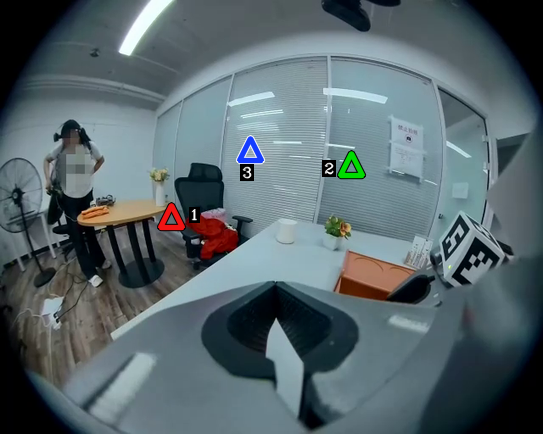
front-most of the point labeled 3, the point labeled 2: The point labeled 2
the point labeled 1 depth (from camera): 196.4 cm
